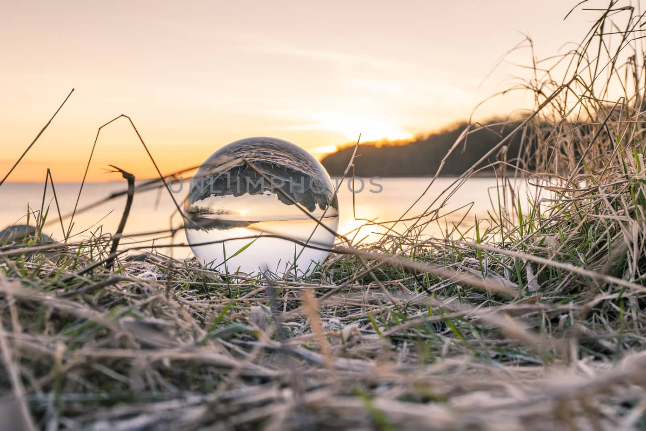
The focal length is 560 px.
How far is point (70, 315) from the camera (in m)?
0.18
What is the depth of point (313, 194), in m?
0.34
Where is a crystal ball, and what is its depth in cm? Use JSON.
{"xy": [261, 208], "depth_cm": 32.6}
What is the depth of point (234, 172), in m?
0.33
